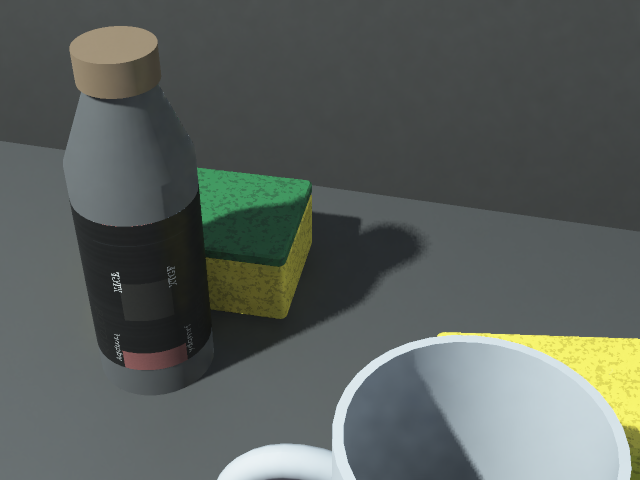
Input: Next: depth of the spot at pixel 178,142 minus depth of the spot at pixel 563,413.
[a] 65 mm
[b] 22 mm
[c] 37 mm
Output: a
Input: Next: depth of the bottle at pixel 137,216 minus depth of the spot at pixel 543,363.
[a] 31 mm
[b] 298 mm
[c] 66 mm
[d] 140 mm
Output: c
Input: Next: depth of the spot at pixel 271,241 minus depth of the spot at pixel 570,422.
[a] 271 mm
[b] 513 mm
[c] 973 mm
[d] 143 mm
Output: d
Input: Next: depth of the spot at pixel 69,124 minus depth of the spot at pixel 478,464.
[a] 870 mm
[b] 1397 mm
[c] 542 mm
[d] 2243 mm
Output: c
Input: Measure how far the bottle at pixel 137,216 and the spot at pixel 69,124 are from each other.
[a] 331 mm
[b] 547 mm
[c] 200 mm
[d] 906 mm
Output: b
